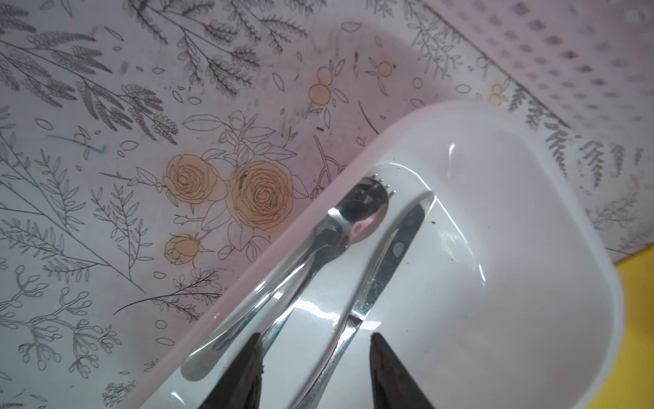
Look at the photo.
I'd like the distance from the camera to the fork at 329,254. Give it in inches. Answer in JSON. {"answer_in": 5.8}
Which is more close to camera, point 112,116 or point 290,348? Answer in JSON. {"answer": "point 112,116"}
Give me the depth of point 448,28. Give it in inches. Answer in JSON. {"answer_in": 5.5}
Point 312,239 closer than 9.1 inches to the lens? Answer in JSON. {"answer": true}
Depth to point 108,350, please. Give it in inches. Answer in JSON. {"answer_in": 5.5}
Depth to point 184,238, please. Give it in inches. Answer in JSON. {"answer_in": 5.4}
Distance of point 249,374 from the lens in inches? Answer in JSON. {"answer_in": 2.9}
